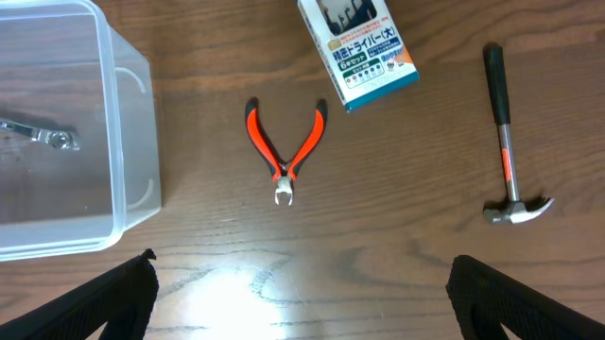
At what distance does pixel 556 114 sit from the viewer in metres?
0.322

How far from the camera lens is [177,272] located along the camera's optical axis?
319mm

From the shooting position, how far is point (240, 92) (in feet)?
1.040

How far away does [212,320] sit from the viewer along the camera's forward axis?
1.049 ft

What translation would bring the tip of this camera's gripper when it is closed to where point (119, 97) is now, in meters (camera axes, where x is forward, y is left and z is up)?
(0.129, 0.132, 0.087)

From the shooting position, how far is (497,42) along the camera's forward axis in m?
0.320

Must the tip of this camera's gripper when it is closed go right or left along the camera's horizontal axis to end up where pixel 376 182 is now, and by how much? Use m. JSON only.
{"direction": "right", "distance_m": 0.080}

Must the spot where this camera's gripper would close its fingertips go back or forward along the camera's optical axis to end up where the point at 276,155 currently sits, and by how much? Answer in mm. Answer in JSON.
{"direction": "forward", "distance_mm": 223}

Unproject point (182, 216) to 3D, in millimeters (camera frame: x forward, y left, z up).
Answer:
(318, 121, -50)

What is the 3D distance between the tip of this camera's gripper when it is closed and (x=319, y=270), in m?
0.238

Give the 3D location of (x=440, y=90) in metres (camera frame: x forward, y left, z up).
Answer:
(0.320, -0.147, 0.082)

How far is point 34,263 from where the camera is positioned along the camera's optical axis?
0.316 metres

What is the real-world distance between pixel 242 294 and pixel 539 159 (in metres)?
0.344

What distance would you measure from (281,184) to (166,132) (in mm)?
130

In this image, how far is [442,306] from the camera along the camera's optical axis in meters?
0.323

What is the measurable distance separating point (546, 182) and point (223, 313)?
0.368 metres

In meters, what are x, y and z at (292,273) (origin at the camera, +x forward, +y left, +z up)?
(0.320, 0.007, -0.110)

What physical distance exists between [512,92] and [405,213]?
17.2 cm

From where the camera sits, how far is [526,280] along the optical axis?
12.74 inches

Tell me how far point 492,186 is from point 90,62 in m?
0.437

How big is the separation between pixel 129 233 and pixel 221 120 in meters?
0.152

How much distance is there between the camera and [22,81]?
1.016 feet
